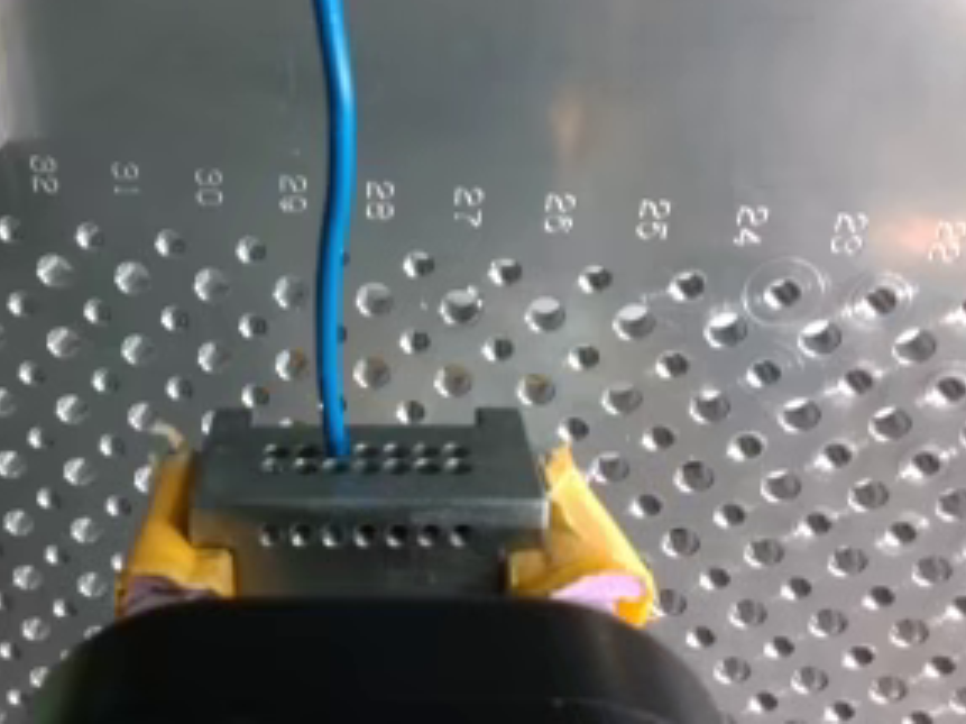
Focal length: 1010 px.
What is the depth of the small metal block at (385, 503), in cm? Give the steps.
Real size ≈ 4.1 cm
Edge pixels: (193, 503), (543, 503)
Size in the image = 543 − 193 = 350 px
Depth = focal length × real size / size in the image = 1010 × 4.1 / 350 = 11.8 cm
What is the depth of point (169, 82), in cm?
22.4
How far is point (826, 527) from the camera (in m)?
0.250
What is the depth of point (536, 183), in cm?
22.1
